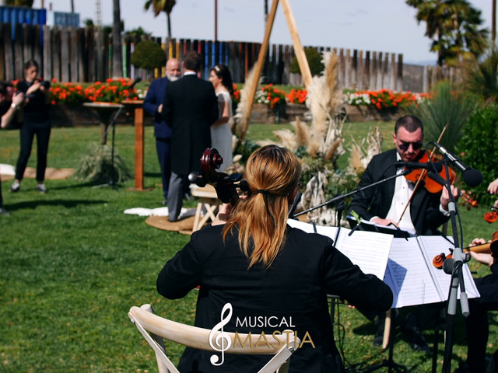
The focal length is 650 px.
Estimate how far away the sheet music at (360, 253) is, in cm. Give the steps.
Edge pixels: (335, 246), (388, 257)
Real span across the view ≈ 27.7 cm
Span in the image = sqrt((388 - 335)^2 + (257 - 246)^2) = 54 px
Depth = focal length * real span / span in the image = 650 * 27.7 / 54 = 333.4 cm
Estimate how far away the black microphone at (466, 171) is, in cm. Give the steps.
Edge pixels: (435, 142), (475, 186)
Real span across the view ≈ 28.0 cm
Span in the image = sqrt((475 - 435)^2 + (186 - 142)^2) = 59 px
Depth = focal length * real span / span in the image = 650 * 28.0 / 59 = 308.5 cm
